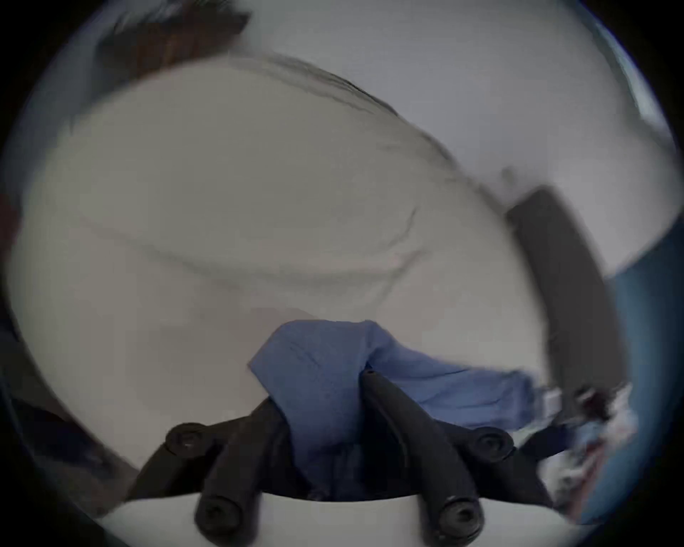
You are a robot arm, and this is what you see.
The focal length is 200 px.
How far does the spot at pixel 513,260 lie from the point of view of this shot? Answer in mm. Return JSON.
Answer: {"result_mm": 721}
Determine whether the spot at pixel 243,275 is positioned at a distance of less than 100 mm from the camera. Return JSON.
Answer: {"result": false}
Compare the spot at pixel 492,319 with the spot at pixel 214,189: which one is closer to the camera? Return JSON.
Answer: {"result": "spot at pixel 214,189"}
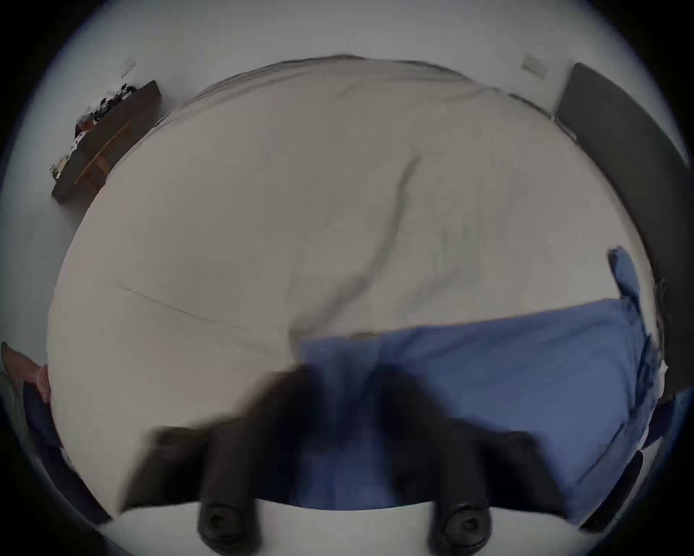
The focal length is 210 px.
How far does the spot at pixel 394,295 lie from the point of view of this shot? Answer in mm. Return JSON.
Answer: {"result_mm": 128}
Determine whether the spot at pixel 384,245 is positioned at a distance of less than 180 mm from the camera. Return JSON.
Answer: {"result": true}
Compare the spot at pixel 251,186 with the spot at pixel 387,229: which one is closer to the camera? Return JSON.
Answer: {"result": "spot at pixel 387,229"}
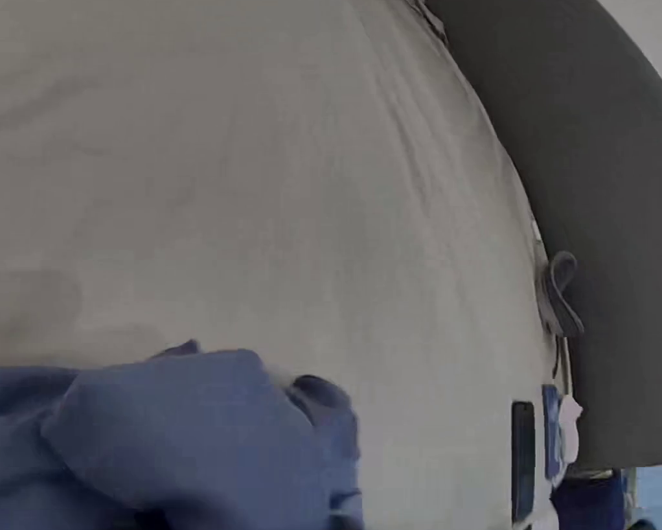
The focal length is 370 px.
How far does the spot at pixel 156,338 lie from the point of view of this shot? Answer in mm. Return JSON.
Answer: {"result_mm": 153}
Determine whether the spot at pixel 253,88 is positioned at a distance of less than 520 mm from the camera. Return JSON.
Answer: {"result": true}
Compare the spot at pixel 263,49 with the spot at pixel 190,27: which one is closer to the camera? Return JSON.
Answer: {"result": "spot at pixel 190,27"}
